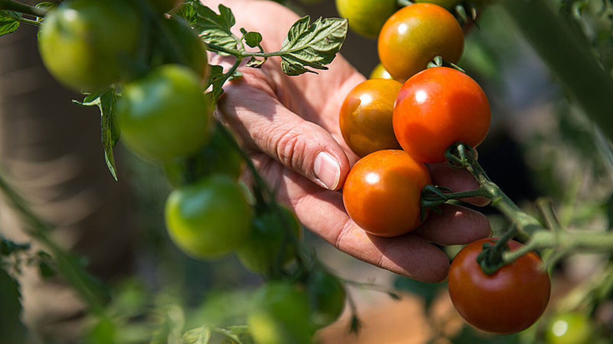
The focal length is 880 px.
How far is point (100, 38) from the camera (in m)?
0.29
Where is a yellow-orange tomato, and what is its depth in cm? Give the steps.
Position in the image: (385, 192)
Opposite edges: (369, 232), (403, 151)
Apparent span = √((403 − 369)² + (232 − 151)²) = 88 px
Physical span ≈ 4.3 cm
Distance from the camera = focal length × physical span / apparent span = 880 × 4.3 / 88 = 43.0 cm
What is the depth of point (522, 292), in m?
0.38
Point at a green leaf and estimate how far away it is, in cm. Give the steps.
Position in the image: (104, 122)
Opposite edges: (100, 92), (116, 179)
Apparent span = √((116 − 100)² + (179 − 92)²) = 88 px
Physical span ≈ 3.7 cm
Distance from the camera = focal length × physical span / apparent span = 880 × 3.7 / 88 = 37.0 cm
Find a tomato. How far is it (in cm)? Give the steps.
Position in the image: (498, 290)
Opposite edges: (448, 280), (547, 301)
Apparent span = √((547 − 448)² + (301 − 280)²) = 101 px
Physical span ≈ 4.5 cm
Distance from the camera = focal length × physical span / apparent span = 880 × 4.5 / 101 = 39.2 cm
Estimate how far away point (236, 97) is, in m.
0.51
